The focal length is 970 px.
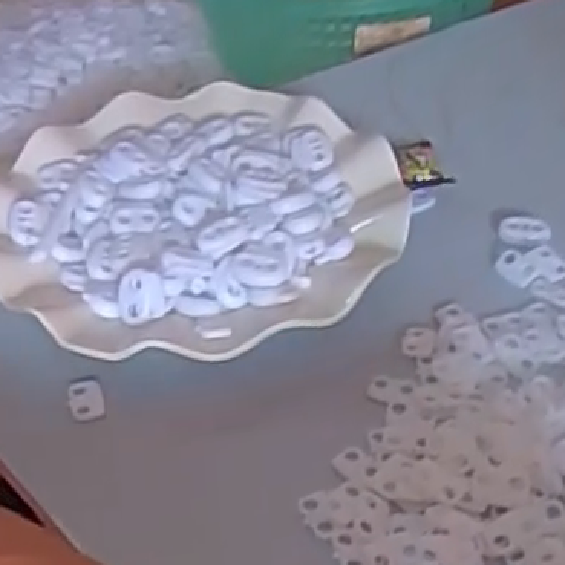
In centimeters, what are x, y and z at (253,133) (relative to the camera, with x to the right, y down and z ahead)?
(-1.4, -6.9, 45.8)

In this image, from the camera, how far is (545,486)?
1.051 feet

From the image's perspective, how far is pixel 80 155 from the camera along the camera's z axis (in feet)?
1.491

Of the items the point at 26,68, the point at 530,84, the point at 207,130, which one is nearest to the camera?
the point at 207,130

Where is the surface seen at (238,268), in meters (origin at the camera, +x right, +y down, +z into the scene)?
(-0.018, -0.005, 0.385)

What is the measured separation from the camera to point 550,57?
0.545m

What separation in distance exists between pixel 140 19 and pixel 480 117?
32.3 cm

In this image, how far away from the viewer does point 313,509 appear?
1.060ft

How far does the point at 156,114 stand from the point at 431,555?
268 millimetres

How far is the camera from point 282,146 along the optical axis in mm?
450

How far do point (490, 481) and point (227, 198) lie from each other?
0.166 m

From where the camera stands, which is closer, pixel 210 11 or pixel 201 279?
pixel 201 279

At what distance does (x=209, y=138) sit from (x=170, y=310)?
4.14 inches

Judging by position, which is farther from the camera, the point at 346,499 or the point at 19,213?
the point at 19,213

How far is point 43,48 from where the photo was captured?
68.3 cm

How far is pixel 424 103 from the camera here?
514 mm

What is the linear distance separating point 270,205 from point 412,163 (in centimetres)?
8.1

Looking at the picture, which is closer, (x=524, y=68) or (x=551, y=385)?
(x=551, y=385)

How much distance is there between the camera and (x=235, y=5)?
68.1 cm

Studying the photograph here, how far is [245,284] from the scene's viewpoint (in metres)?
0.382

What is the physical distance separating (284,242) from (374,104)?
0.157m

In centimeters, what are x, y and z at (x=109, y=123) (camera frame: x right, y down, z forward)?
(-8.4, -7.7, 47.3)

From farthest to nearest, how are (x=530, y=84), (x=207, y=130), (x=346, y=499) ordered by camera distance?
(x=530, y=84)
(x=207, y=130)
(x=346, y=499)
